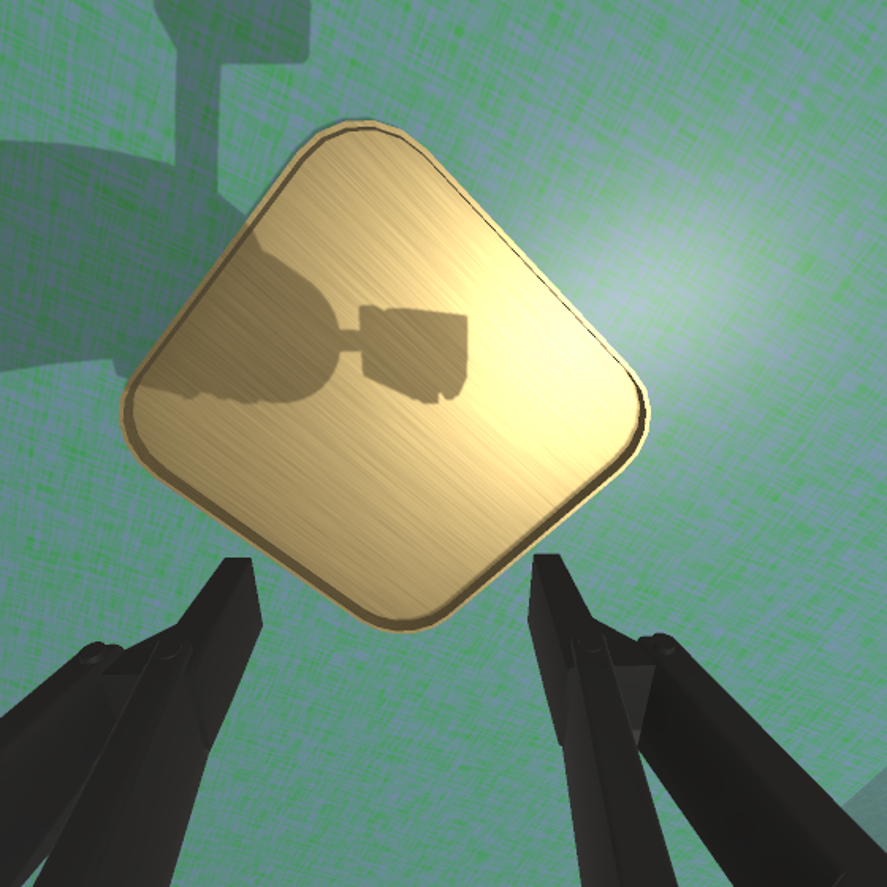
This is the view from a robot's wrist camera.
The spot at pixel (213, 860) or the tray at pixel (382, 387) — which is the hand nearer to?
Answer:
tray
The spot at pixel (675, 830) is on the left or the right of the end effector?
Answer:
right
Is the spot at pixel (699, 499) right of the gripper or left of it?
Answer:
right
